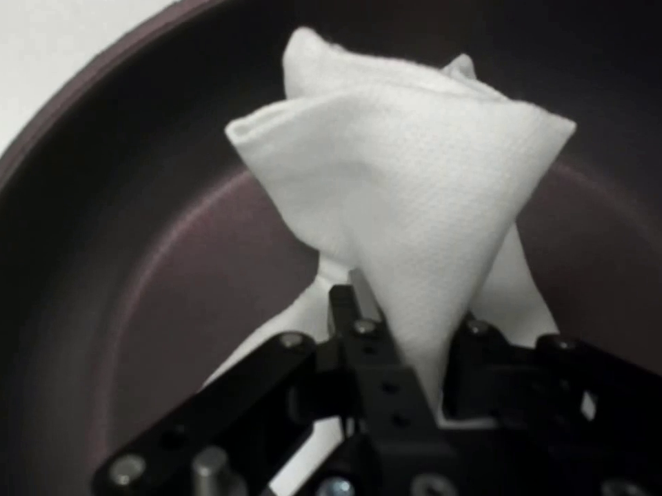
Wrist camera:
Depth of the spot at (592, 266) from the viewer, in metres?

About 0.192 metres.

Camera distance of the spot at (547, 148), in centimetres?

12.6 centimetres from the camera.

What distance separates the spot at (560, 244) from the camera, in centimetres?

Approximately 19.4 centimetres.

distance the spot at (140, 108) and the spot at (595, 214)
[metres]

Just about 0.173 metres.

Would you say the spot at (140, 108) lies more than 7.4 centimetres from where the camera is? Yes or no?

yes

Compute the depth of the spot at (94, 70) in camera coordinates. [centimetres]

Around 17.0 centimetres.

